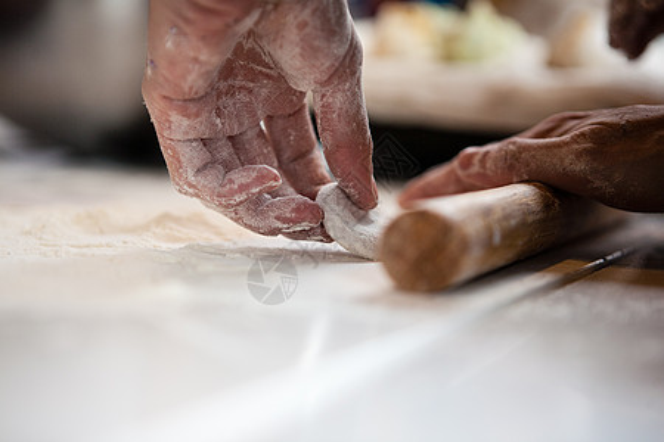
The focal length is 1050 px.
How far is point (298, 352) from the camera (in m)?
0.368
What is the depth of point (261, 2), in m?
0.425
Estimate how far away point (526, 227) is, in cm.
45.0
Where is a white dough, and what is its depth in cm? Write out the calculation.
Location: (350, 223)
Endpoints: (320, 189), (377, 258)
Apparent span = √((377 - 320)² + (258 - 189)²) = 89 px
Physical span ≈ 4.0 cm
Distance from the camera = focal length · physical span / apparent span = 1050 · 4.0 / 89 = 47.2 cm
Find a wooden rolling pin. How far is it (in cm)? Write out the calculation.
Location: (483, 233)
Endpoints: (379, 257), (621, 212)
Apparent span = √((621 - 379)² + (257 - 212)²) = 246 px
Physical span ≈ 9.7 cm
Distance from the camera = focal length · physical span / apparent span = 1050 · 9.7 / 246 = 41.4 cm
